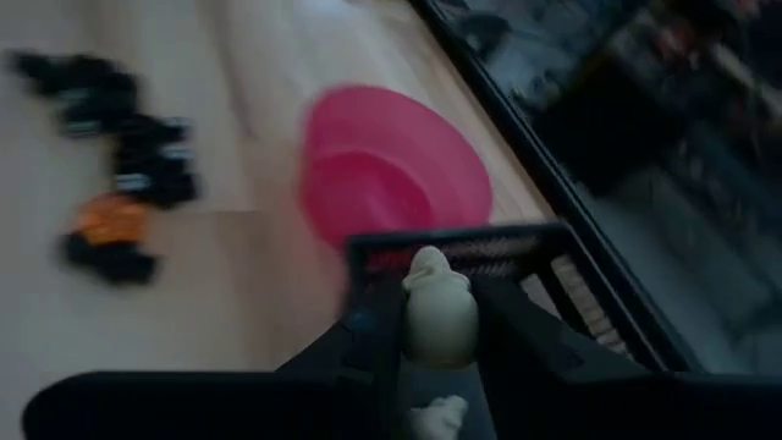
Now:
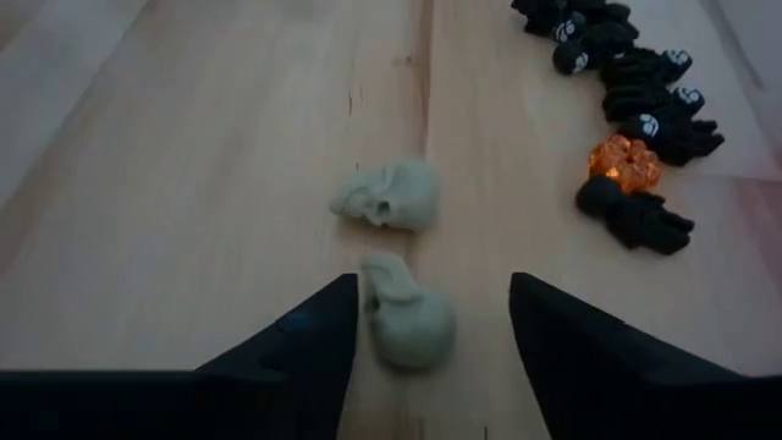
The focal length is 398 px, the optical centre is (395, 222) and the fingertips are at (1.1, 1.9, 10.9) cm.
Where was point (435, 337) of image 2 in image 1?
out of view
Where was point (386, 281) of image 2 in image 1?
out of view
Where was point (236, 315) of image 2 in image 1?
out of view
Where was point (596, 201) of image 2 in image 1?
[72, 254]
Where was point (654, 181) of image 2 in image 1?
[132, 228]
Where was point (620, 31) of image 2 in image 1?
[122, 99]
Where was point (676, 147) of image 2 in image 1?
[166, 195]
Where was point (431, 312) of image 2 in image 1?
out of view
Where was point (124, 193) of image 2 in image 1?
out of view
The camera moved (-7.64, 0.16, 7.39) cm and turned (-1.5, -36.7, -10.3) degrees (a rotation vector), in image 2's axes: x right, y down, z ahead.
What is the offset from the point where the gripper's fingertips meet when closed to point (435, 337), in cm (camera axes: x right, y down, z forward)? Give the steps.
In image 1: out of view, so can't triangulate
Depth ≈ 10.0 cm
Right of the camera = (x - centre x) * depth / focal length = (435 - 395) * 10.0 / 398 = 1.0 cm
Down from the camera = (y - centre y) * depth / focal length = (337 - 222) * 10.0 / 398 = 2.9 cm
From the fingertips = (right, down, depth) - fingertips = (1.0, 2.9, 10.0) - (1.1, 1.9, 10.9) = (-0.1, 1.0, -0.9) cm
Between the fingers? yes
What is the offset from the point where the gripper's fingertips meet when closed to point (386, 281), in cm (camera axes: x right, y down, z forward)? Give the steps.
In image 1: out of view, so can't triangulate
Depth ≈ 10.4 cm
Right of the camera = (x - centre x) * depth / focal length = (386 - 395) * 10.4 / 398 = -0.2 cm
Down from the camera = (y - centre y) * depth / focal length = (281 - 222) * 10.4 / 398 = 1.5 cm
From the fingertips = (right, down, depth) - fingertips = (-0.2, 1.5, 10.4) - (1.1, 1.9, 10.9) = (-1.3, -0.4, -0.5) cm
Between the fingers? yes
